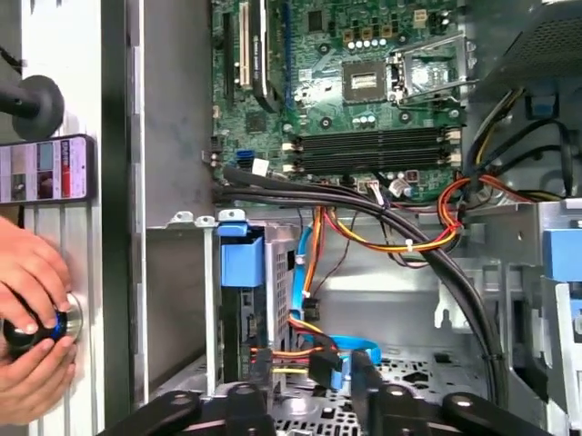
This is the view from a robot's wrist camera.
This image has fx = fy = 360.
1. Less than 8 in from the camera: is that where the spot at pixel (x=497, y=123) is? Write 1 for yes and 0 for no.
0
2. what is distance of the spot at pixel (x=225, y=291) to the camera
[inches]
Maybe 8.9 in.
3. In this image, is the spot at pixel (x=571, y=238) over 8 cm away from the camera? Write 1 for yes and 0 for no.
1
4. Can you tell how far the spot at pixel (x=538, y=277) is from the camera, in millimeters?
Roughly 185 mm.
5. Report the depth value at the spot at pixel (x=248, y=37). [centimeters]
Approximately 35.7 cm.
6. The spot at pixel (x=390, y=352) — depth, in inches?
Roughly 13.9 in.
